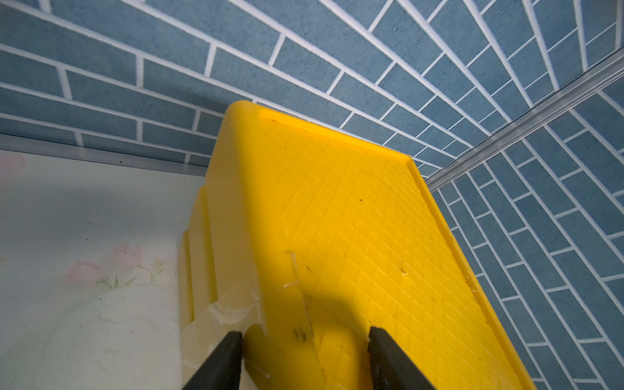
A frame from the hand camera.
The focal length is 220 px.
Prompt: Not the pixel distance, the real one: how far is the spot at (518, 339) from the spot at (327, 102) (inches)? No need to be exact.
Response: 26 inches

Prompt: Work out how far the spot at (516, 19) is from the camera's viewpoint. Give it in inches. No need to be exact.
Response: 12 inches

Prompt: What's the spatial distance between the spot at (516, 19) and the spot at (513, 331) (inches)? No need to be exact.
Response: 23 inches

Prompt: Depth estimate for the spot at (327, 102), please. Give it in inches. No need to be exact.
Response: 13 inches

